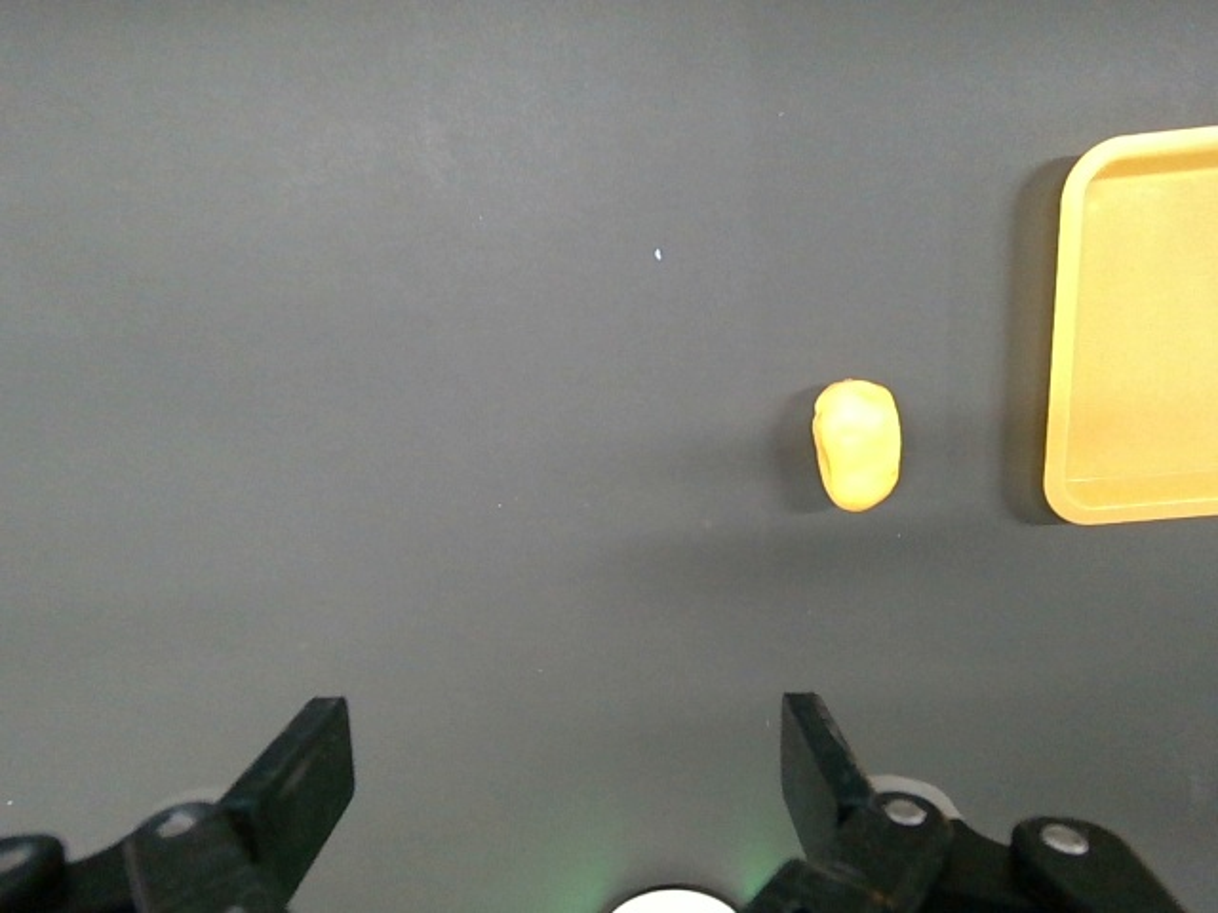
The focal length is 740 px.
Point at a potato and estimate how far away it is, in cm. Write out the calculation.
Position in the image: (857, 442)
Edge pixels: (856, 381), (856, 512)
Span in the image = 512 - 381 = 131 px
Actual span ≈ 9.0 cm
Depth = focal length · actual span / span in the image = 740 · 9.0 / 131 = 50.8 cm
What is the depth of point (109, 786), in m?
0.632
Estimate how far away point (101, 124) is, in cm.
49.4
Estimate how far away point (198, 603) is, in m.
0.586
